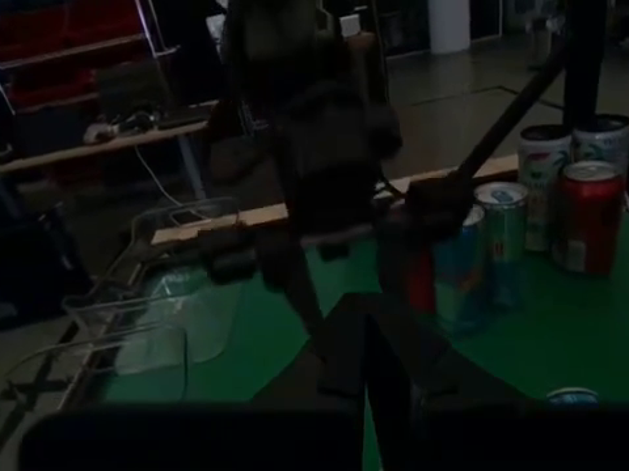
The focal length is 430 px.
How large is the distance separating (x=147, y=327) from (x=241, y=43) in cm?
42.9

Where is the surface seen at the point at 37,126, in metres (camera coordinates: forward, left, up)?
(2.301, 1.504, 0.593)

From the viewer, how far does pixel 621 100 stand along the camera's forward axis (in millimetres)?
3256

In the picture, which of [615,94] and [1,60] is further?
[615,94]

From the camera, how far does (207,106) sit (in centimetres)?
245.2

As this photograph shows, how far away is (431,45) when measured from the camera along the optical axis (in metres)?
5.058

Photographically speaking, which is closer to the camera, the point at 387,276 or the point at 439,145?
the point at 387,276

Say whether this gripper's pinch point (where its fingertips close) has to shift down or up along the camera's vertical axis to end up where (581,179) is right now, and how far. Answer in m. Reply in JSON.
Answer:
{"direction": "up", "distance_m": 0.080}

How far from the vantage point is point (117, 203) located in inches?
133.48

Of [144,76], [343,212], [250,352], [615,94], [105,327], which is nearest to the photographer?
[343,212]

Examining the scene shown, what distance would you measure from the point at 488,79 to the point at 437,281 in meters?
4.735

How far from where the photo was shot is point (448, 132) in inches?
130.34

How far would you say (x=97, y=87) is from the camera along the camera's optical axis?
284.4 cm

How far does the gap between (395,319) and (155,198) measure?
3.142m

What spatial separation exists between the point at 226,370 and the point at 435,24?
539.3 cm

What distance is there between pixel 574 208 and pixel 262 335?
1.258 ft

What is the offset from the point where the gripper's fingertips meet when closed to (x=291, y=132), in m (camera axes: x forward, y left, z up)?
(0.141, 0.025, 0.081)

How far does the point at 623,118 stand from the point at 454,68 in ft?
16.866

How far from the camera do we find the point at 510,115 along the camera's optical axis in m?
0.645

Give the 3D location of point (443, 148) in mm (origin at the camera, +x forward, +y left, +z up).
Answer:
(3030, -922, 622)

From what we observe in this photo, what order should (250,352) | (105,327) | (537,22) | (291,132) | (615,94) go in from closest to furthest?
1. (291,132)
2. (250,352)
3. (105,327)
4. (615,94)
5. (537,22)

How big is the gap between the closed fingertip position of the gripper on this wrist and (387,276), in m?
0.169

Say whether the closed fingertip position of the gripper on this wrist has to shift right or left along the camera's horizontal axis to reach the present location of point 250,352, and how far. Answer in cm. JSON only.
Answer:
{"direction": "left", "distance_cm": 8.5}

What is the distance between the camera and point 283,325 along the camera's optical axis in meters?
0.523

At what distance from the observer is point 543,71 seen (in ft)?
2.056

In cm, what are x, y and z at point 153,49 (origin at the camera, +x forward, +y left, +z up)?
(302.9, 114.5, 133.0)

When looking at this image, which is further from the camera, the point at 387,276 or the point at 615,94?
the point at 615,94
